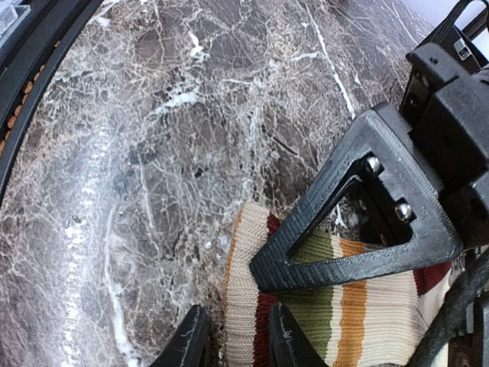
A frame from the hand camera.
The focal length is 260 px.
**Question:** the tan sock near 348,310 relative to the jaws, all three axes please
[cm]
**Answer:** Right: 5.8cm, then down: 2.4cm, then forward: 1.7cm.

